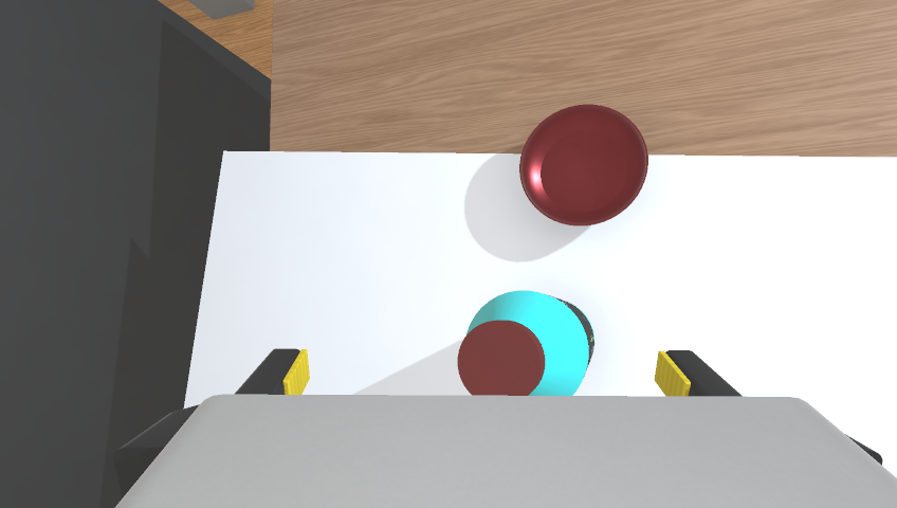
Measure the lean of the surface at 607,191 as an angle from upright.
90 degrees
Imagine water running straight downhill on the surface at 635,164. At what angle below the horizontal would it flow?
40 degrees
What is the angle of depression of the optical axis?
71 degrees
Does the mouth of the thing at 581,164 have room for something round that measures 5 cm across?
yes
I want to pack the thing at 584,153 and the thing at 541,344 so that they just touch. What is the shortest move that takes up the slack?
5 cm
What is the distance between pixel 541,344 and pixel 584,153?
20 cm
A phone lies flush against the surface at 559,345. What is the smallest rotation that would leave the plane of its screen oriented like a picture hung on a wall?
23 degrees
